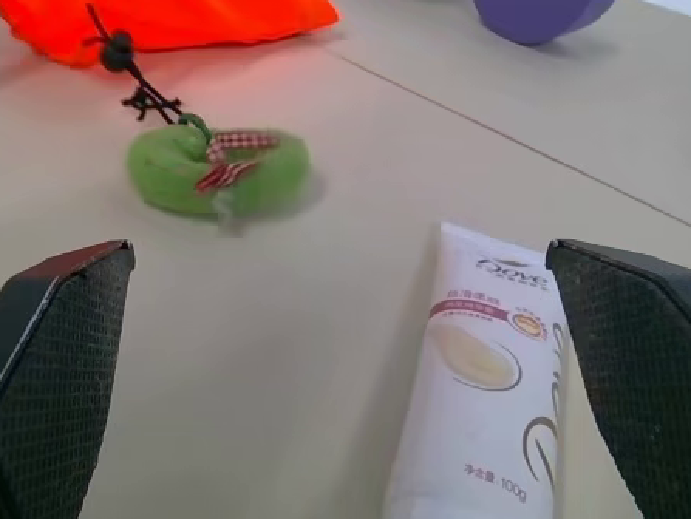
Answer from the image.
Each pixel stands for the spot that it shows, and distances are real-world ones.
| point-to-point distance point (575,329)–point (535,371) | 11 centimetres |
| point (435,447) range from camera | 18 centimetres |
| tube (x, y) | (479,437) |
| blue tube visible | 0 |
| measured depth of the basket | no basket visible |
